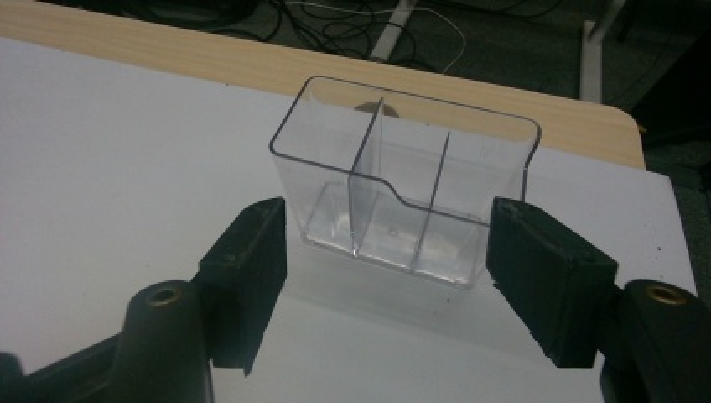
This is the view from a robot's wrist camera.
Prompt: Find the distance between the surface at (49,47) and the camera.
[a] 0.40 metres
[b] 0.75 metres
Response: [a]

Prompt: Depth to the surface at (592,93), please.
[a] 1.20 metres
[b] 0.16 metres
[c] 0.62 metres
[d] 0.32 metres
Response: [a]

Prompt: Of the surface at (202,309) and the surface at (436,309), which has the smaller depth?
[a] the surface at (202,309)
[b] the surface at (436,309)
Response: [a]

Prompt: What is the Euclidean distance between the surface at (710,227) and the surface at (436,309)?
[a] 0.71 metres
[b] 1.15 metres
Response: [b]

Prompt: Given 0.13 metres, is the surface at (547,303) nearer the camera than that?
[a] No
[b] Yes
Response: [b]

